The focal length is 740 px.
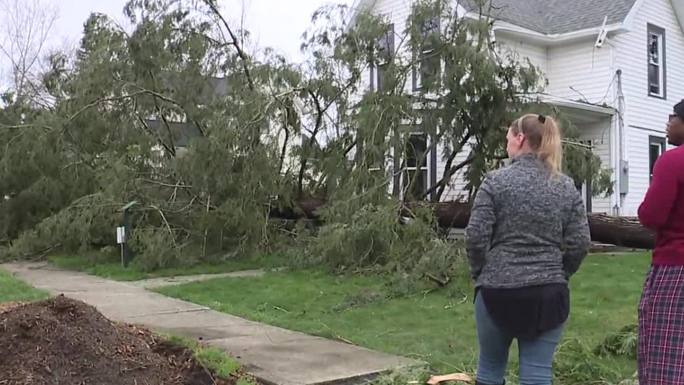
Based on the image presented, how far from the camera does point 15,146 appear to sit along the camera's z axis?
40.8 feet

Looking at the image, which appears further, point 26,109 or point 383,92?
point 26,109

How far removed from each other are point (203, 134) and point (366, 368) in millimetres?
6511

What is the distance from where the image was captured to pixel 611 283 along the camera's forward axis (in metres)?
9.05

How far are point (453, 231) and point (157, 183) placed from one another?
467cm

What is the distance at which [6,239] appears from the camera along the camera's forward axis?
14.2 metres

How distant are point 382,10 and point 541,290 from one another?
1481 centimetres

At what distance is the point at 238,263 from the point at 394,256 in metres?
2.95

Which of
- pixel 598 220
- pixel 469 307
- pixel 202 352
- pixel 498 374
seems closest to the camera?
pixel 498 374

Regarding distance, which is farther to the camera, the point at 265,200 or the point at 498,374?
the point at 265,200

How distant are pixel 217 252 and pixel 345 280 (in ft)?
9.28

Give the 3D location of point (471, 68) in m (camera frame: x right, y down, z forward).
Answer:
(1.75, -1.69, 10.05)

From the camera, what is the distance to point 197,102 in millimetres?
12177

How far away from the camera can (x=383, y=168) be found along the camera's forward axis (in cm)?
1023

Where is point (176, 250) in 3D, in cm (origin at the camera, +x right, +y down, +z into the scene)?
(-238, 83, 1066)

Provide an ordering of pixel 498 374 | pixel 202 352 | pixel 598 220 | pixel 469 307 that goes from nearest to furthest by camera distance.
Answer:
pixel 498 374 → pixel 202 352 → pixel 469 307 → pixel 598 220

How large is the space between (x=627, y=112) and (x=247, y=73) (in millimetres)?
8704

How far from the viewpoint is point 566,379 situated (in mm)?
4707

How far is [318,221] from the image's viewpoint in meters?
11.8

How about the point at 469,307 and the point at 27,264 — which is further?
the point at 27,264

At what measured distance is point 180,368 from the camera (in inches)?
190

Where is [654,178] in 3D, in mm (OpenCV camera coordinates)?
(1405, -63, 3328)

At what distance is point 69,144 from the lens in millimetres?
12208
